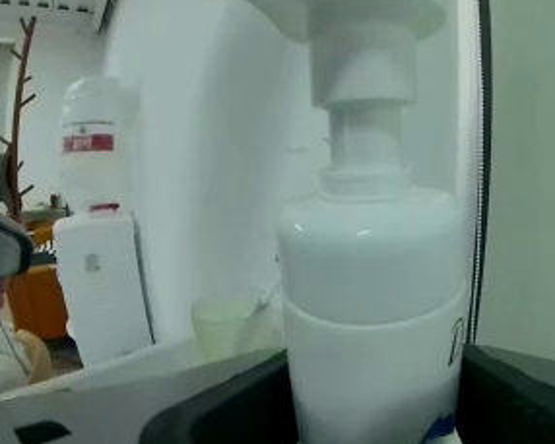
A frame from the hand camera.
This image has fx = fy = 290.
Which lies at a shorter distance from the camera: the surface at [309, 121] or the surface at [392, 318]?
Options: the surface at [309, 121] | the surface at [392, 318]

the surface at [392, 318]

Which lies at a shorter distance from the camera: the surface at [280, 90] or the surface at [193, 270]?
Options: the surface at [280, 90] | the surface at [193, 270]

the surface at [280, 90]

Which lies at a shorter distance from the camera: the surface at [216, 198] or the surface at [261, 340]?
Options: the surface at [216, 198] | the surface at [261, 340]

the surface at [261, 340]

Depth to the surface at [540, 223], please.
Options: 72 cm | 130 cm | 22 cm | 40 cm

22 cm

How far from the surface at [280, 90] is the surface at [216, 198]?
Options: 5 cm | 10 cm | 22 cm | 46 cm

22 cm

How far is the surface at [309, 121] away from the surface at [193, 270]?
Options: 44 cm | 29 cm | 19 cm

44 cm

